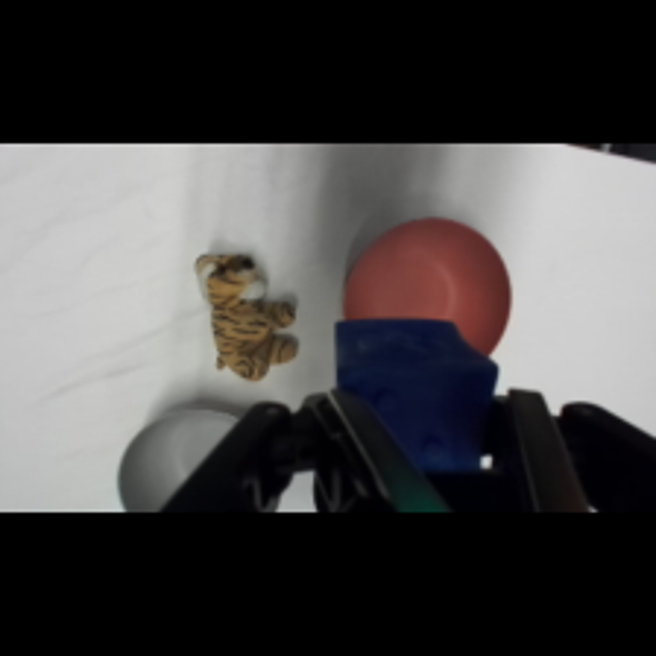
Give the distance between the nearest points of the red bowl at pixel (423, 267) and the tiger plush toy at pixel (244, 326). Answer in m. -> 0.057
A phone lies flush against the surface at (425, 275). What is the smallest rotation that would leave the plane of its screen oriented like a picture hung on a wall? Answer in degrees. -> 87
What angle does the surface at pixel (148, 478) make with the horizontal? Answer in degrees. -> 56
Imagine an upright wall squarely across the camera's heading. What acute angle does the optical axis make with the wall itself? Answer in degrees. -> 10
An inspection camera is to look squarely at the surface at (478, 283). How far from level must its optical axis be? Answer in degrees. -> 33
